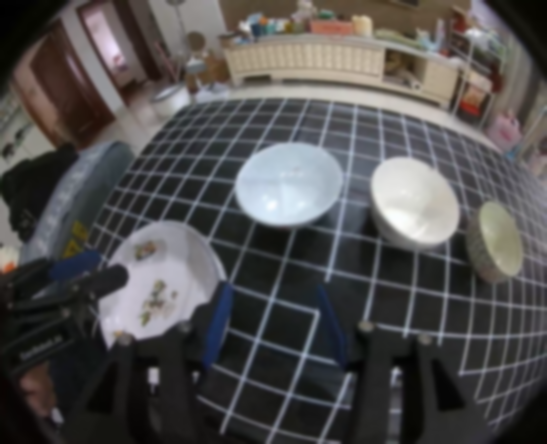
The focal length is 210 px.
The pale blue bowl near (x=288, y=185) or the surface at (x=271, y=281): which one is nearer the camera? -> the surface at (x=271, y=281)
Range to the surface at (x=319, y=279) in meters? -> 0.216 m
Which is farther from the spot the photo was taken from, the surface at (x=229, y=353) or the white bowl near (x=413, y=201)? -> the white bowl near (x=413, y=201)
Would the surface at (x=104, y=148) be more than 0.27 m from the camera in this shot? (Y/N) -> Y
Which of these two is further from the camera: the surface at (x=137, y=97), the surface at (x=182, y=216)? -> the surface at (x=137, y=97)
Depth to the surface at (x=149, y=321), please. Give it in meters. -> 0.197 m
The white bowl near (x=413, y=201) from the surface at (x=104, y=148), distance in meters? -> 0.876 m
